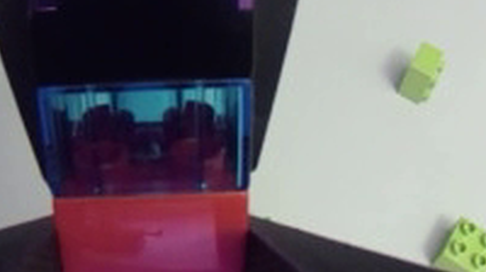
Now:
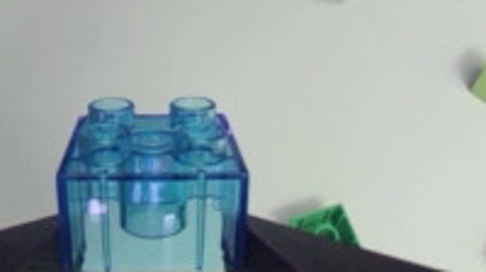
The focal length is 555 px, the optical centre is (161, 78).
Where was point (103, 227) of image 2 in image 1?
moved
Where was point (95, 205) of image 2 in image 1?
moved
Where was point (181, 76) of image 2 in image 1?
hidden
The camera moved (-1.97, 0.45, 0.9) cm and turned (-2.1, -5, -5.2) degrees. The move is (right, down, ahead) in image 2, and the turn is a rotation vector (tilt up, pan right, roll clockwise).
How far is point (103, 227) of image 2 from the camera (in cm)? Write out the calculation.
Same point in image 1: it moved, so can't triangulate
Depth ≈ 9.2 cm
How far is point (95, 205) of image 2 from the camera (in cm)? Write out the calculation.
Same point in image 1: it moved, so can't triangulate
Depth ≈ 9.1 cm
